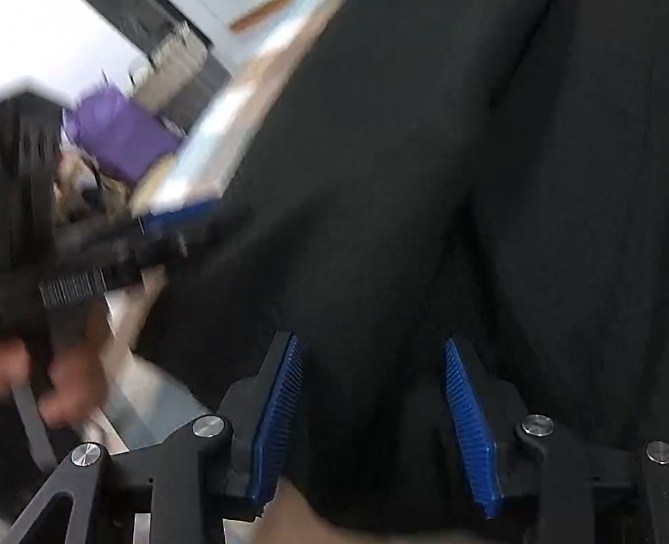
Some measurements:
<question>Between the point at (525, 371) and the point at (332, 327), which is nearer the lens?</question>
<answer>the point at (525, 371)</answer>
<question>Is the point at (392, 422) less than 18 cm from the camera?</question>
<answer>yes</answer>
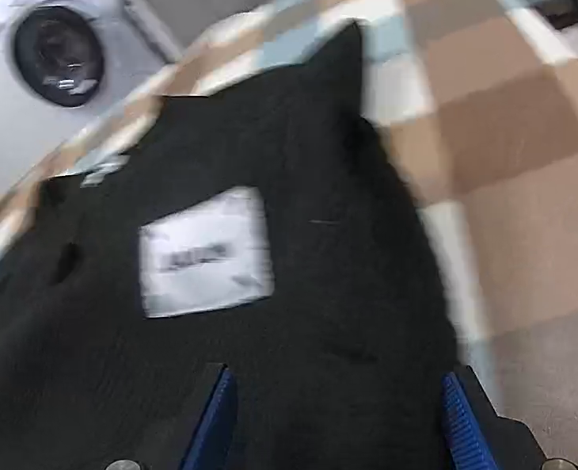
<question>Between the point at (64, 116) and the point at (526, 385), which is nearer the lens?</question>
<answer>the point at (526, 385)</answer>
<question>Is the point at (377, 17) less than 60 cm from the camera?</question>
<answer>yes</answer>
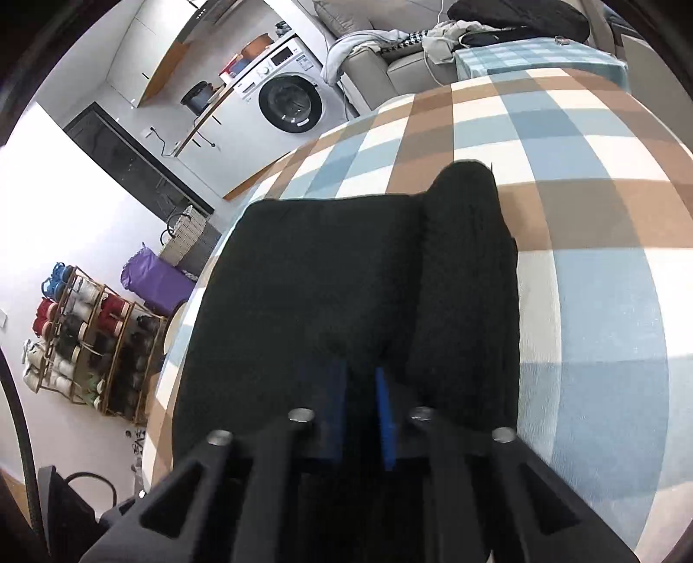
<question>Between the point at (169, 372) and the point at (246, 233), which is nearer the lens?</question>
<answer>the point at (246, 233)</answer>
<question>Is the point at (467, 256) less than 30 cm from the camera?</question>
<answer>yes</answer>
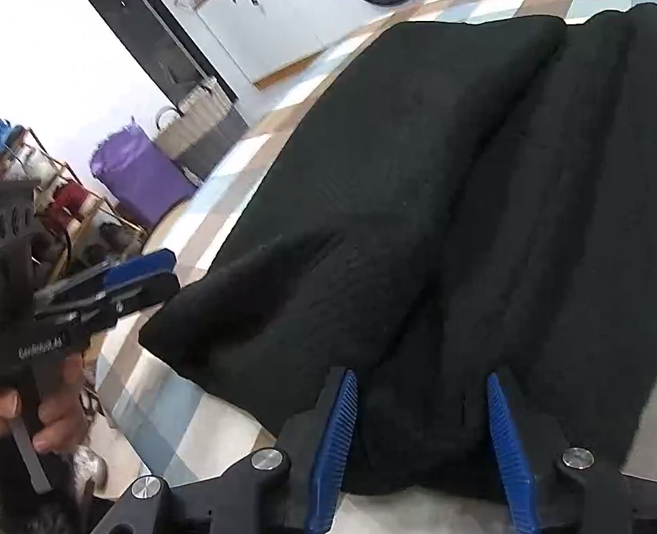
<question>Between the point at (105, 133) and the point at (133, 194), which is nearer the lens?</question>
<answer>the point at (133, 194)</answer>
<question>Is the point at (610, 441) less than 15 cm from the camera?</question>
<answer>yes</answer>
